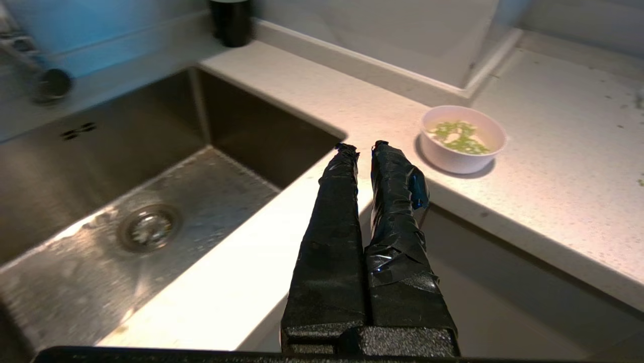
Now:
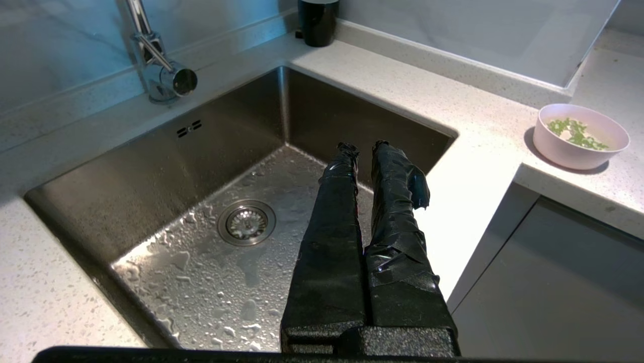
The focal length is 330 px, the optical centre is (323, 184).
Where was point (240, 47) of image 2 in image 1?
[150, 47]
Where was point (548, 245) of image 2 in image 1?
[444, 251]
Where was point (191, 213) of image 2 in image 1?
[92, 217]
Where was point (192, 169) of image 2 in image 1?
[90, 173]
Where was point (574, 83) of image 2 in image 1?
[475, 85]
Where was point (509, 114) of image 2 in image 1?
[409, 116]
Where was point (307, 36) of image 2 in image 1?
[222, 36]
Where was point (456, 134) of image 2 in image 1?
[344, 136]
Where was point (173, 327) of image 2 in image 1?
[43, 339]
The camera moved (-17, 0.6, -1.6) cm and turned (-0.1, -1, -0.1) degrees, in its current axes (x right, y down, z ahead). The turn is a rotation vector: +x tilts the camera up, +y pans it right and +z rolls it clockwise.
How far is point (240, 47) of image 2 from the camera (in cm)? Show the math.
Match in image 1: (150, 47)
Lens distortion: small
Corrected for the turn = (150, 47) rotated by (0.1, 1, 0.1) degrees = (157, 47)
Shift in x = 157 - 240 = -83 px
Pixels from centre = 157 - 323 = -166 px
Depth = (focal length * move right - pixels from centre * move ahead) / shift = (330 * (-17) - (-166) * (-1.6)) / (-83) = (-5610 - 265.6) / (-83) = -5875.6 / (-83) = 70.8 cm
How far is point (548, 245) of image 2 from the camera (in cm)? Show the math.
Match in image 1: (444, 251)
Lens distortion: small
Corrected for the turn = (444, 251) rotated by (0.1, 1, 0.1) degrees = (450, 251)
Shift in x = 450 - 548 = -98 px
Pixels from centre = 450 - 323 = 127 px
Depth = (focal length * move right - pixels from centre * move ahead) / shift = (330 * (-17) - 127 * (-1.6)) / (-98) = (-5610 - (-203.2)) / (-98) = -5406.8 / (-98) = 55.2 cm
